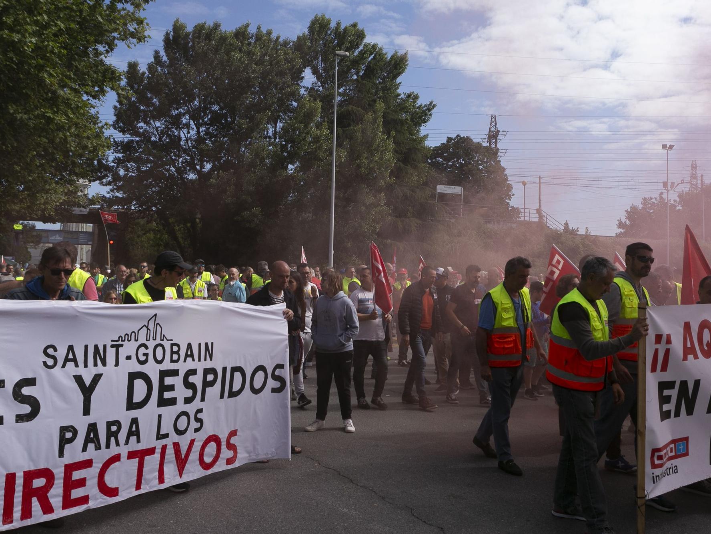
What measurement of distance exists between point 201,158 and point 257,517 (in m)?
29.8

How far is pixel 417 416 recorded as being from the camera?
7.84m

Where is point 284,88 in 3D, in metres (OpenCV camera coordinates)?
(-3.64, -9.13, 32.71)

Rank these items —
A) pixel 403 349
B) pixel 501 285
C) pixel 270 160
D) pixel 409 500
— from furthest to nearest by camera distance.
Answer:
pixel 270 160, pixel 403 349, pixel 501 285, pixel 409 500

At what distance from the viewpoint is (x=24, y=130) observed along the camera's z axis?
18823mm

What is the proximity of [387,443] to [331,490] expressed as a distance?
5.15 ft

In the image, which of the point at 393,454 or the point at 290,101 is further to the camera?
the point at 290,101

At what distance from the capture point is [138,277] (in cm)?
1411

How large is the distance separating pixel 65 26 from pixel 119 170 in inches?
623

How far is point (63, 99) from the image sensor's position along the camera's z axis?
18893 millimetres

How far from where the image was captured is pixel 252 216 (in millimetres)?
30610

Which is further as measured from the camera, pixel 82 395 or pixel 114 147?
pixel 114 147

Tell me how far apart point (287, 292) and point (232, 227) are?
25.8 m

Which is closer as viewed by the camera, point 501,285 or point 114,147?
point 501,285

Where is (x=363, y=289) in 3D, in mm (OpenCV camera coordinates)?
(114, 308, 8809)

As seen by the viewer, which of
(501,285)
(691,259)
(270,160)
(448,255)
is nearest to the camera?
(501,285)

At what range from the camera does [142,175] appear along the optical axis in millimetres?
32259

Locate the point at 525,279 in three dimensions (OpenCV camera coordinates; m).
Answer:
(1.49, 0.10, 5.60)

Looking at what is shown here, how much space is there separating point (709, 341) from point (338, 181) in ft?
92.8

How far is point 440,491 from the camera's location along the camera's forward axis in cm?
493

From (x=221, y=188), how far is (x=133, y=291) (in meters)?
26.4

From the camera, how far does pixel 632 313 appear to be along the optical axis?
200 inches

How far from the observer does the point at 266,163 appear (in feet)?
101
